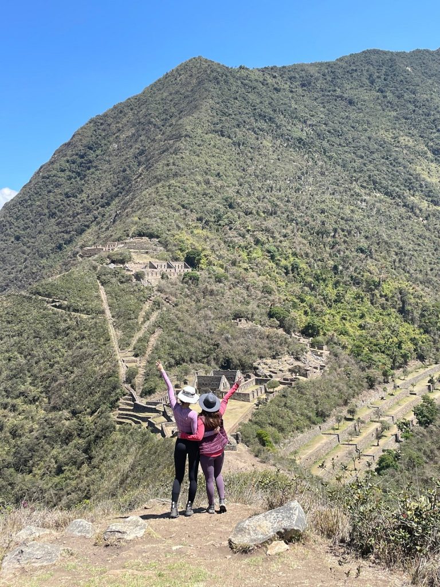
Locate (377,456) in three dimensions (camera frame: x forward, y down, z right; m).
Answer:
(26.47, 9.64, 9.33)

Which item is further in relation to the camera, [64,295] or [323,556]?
[64,295]

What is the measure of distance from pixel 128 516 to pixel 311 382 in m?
26.9

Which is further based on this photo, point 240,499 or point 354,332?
point 354,332

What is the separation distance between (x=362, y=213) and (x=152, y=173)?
1480 inches

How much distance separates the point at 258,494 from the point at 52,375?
84.3 ft

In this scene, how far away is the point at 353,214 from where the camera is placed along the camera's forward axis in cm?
7750

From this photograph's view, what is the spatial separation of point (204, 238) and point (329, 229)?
2128cm

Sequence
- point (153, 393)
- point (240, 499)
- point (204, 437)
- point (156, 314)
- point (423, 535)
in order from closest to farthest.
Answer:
point (423, 535) → point (204, 437) → point (240, 499) → point (153, 393) → point (156, 314)

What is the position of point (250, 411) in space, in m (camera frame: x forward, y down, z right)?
(26.19, 6.89, 1.76)

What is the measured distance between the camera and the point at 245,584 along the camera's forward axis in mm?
4859

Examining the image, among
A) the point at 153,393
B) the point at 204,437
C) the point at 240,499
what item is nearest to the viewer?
the point at 204,437

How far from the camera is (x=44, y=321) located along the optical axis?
36.6m

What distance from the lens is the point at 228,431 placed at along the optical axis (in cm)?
2278

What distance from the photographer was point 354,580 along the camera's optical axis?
194 inches

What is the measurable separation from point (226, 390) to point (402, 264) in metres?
46.7

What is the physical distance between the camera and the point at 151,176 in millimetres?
77188

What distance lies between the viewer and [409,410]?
34906mm

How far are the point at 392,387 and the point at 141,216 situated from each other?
123ft

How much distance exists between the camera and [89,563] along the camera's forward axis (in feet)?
18.9

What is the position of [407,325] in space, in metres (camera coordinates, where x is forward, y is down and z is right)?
(51.72, 3.67, 21.68)

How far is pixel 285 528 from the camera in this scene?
18.5 feet

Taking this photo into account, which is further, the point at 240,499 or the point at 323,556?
the point at 240,499
